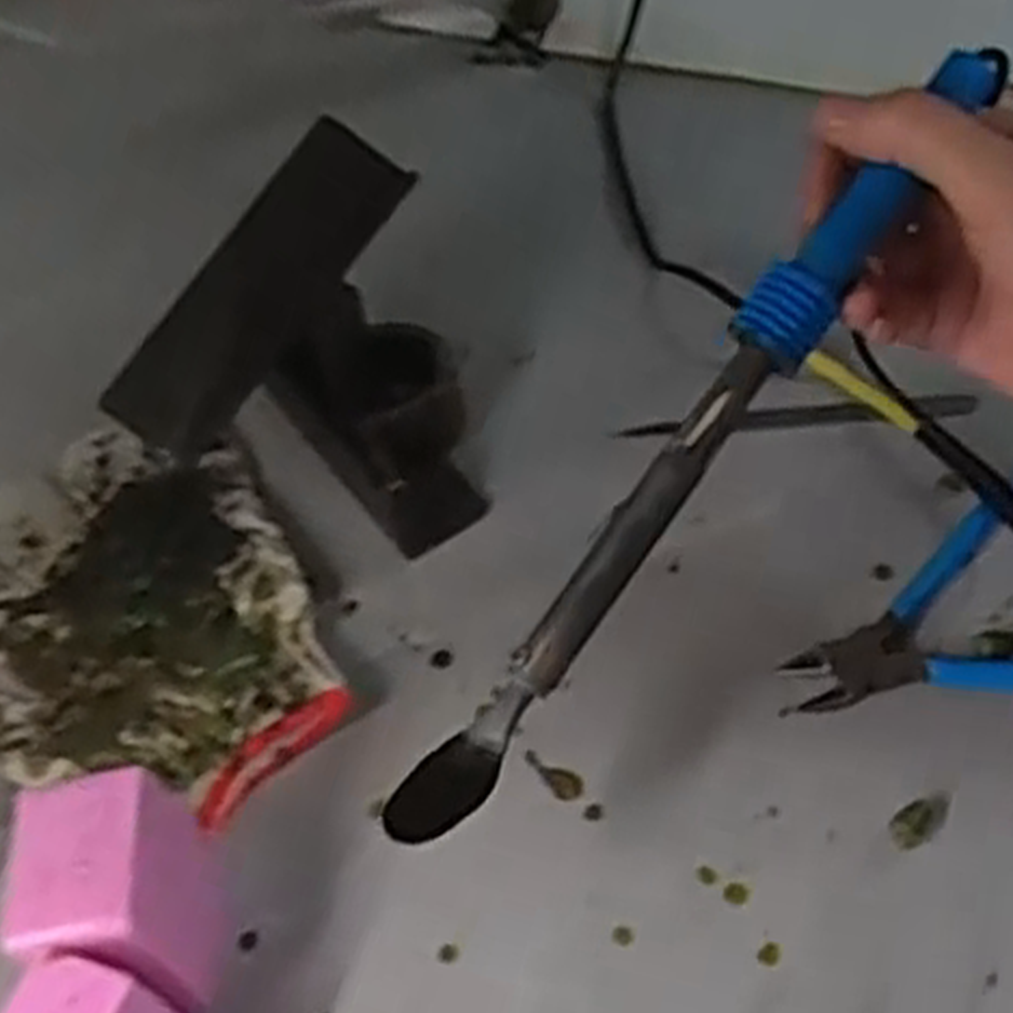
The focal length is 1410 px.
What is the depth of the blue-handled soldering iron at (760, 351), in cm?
41.6
